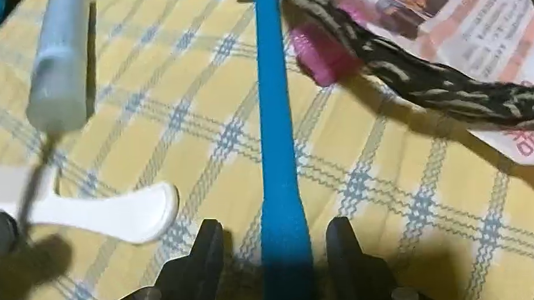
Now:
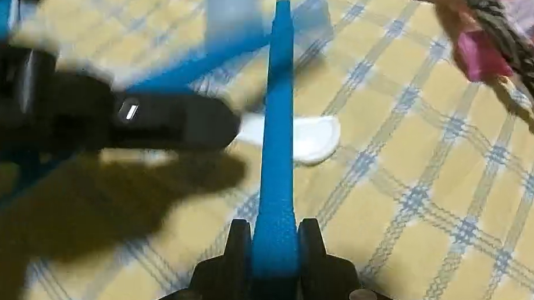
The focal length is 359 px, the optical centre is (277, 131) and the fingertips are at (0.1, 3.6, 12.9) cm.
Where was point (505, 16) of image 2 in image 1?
out of view
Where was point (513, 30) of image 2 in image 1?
[349, 8]
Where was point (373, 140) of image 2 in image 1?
[187, 205]
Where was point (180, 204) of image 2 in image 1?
[30, 293]
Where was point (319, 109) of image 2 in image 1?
[134, 178]
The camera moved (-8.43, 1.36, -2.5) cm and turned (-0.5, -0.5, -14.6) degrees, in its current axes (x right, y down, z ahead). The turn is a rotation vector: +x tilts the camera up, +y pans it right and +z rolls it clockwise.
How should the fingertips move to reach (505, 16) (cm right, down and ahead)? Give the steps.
In image 1: out of view, so can't triangulate
Depth by eye ≈ 16.1 cm
Right of the camera ≈ 12.5 cm
Down from the camera ≈ -6.3 cm
Offset = (right, down, depth) − fingertips = (12.5, -6.3, 16.1) − (0.1, 3.6, 12.9) = (12.4, -9.9, 3.2) cm
Between the fingers? no
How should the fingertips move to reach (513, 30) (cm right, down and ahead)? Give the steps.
In image 1: (349, 8)
Lens distortion: too large to triangulate
Depth by eye ≈ 15.6 cm
Right of the camera ≈ 12.6 cm
Down from the camera ≈ -5.4 cm
Offset = (right, down, depth) − fingertips = (12.6, -5.4, 15.6) − (0.1, 3.6, 12.9) = (12.5, -9.0, 2.7) cm
Between the fingers? no
